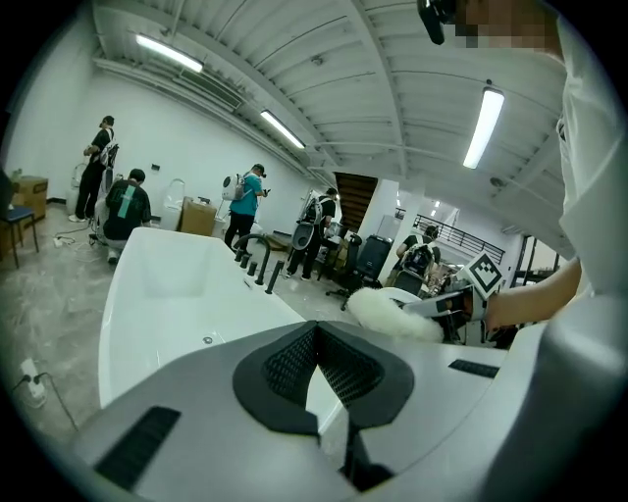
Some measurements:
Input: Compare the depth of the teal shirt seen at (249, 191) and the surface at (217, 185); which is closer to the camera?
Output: The teal shirt seen at (249, 191) is the nearer one.
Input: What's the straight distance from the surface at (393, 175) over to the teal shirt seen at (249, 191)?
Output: That's roughly 2.83 metres.
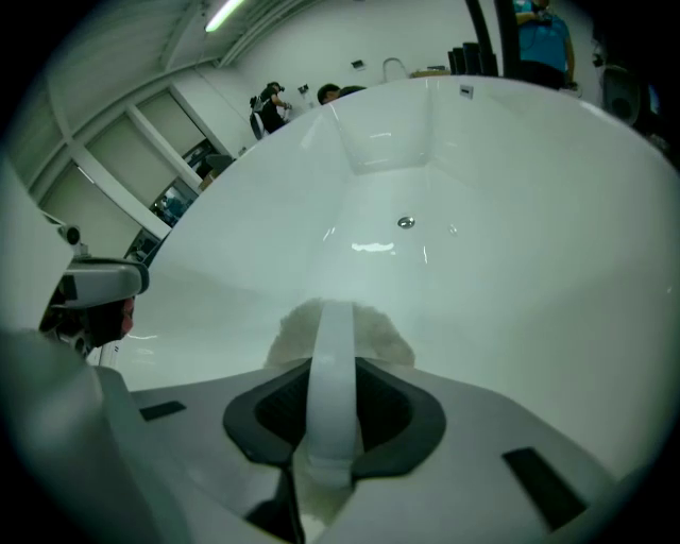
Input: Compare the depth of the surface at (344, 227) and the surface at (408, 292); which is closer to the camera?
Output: The surface at (408, 292) is the nearer one.
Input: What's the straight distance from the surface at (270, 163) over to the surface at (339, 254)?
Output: That's roughly 0.44 metres.
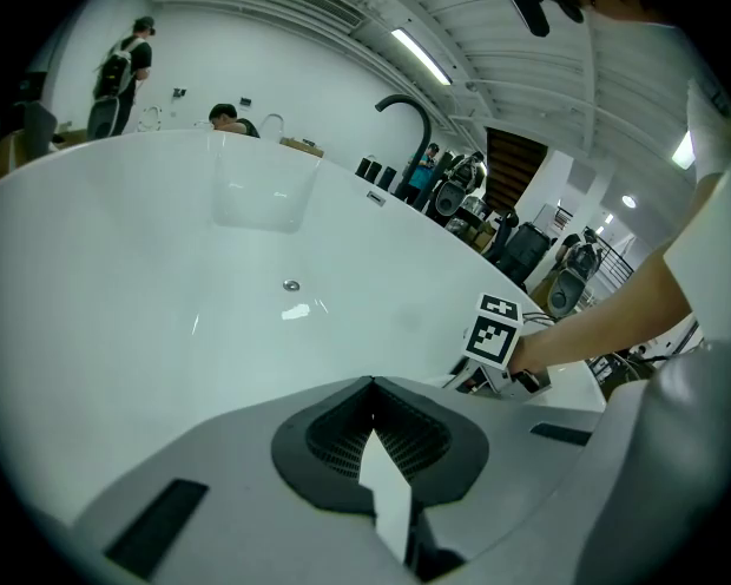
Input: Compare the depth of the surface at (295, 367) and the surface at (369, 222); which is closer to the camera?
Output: The surface at (295, 367) is the nearer one.
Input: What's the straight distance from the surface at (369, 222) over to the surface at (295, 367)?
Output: That's roughly 0.51 metres.
